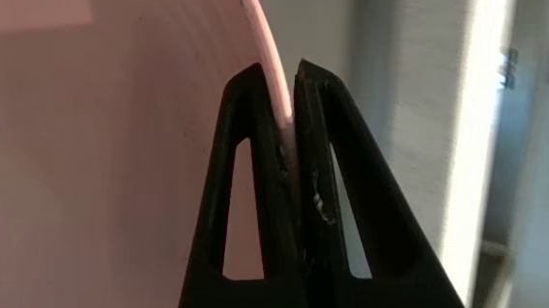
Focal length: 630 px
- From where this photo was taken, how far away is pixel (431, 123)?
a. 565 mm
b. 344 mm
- b
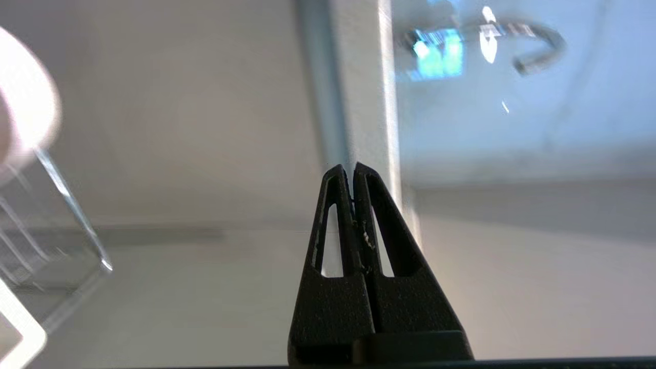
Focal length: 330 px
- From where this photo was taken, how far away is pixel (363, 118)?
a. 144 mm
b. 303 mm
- b
